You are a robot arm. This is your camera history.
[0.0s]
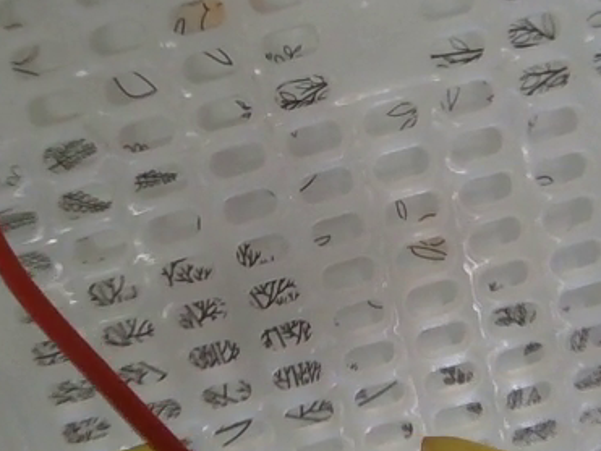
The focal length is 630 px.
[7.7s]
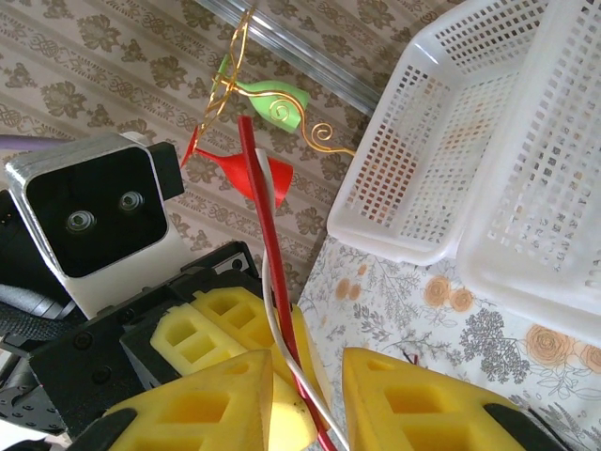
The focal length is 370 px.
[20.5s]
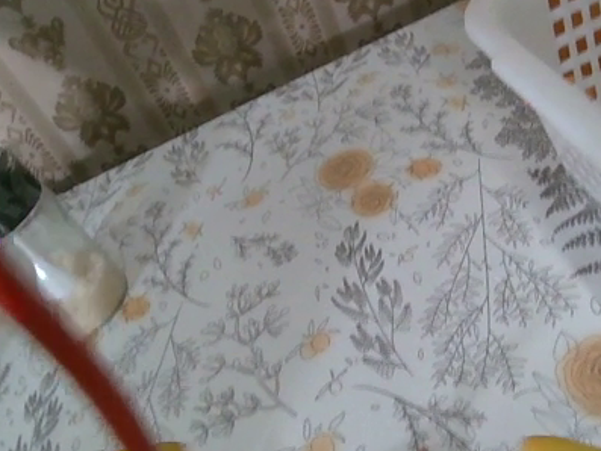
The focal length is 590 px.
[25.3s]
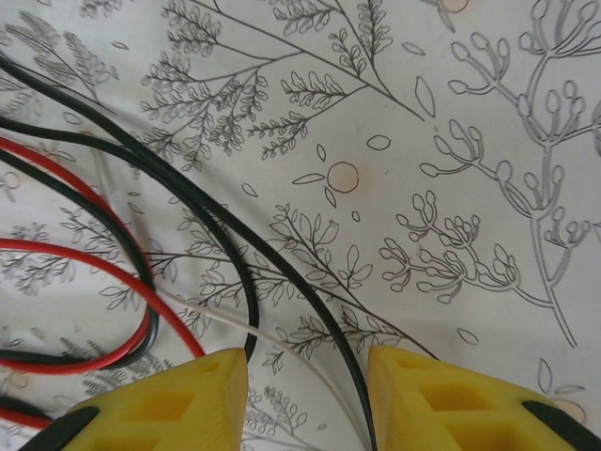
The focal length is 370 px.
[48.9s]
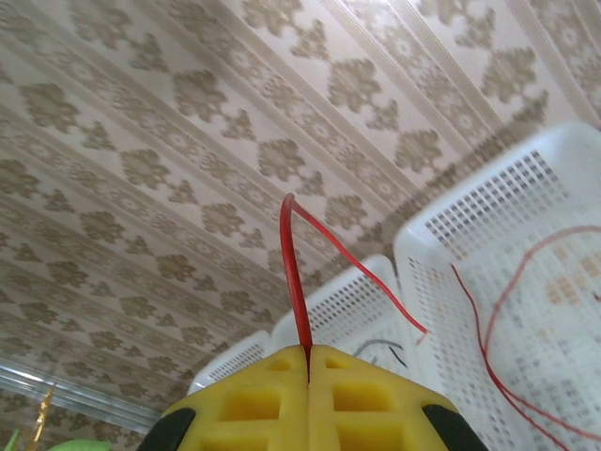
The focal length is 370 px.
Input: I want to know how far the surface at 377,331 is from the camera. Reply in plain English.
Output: About 59.2 centimetres from the camera.
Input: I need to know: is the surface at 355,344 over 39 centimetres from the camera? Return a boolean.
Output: True
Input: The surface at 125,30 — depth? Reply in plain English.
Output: I'd say 41.6 centimetres.
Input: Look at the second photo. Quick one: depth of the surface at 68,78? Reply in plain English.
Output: Roughly 66.2 centimetres from the viewpoint.
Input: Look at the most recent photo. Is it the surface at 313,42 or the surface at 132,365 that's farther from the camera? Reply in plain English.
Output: The surface at 132,365, it's more distant.
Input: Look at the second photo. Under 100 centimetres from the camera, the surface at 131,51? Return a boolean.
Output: True
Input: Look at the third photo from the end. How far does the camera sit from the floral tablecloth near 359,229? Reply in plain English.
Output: Approximately 35.4 centimetres.
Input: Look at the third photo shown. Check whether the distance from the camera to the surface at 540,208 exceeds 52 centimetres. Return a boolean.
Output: False
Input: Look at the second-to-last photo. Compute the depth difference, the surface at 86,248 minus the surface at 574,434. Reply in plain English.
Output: Around 6.4 centimetres deeper.
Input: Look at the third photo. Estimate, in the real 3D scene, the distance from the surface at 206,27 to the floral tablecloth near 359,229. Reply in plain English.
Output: The distance is about 29.0 centimetres.
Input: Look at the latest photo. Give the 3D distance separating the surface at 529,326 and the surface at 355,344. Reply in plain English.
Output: That's roughly 27.4 centimetres.
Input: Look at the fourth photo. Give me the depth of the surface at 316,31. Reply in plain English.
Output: About 10.1 centimetres from the camera.
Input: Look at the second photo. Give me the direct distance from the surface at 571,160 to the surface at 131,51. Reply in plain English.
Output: 73.3 centimetres or so.
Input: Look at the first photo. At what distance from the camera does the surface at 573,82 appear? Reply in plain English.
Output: Around 12.8 centimetres.
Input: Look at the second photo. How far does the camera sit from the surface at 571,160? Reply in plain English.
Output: Approximately 32.4 centimetres.
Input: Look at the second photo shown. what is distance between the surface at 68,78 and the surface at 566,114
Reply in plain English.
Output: roughly 76.3 centimetres
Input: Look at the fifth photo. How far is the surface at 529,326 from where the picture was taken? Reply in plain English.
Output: About 42.0 centimetres from the camera.
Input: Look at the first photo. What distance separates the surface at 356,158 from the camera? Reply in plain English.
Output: Approximately 12.8 centimetres.
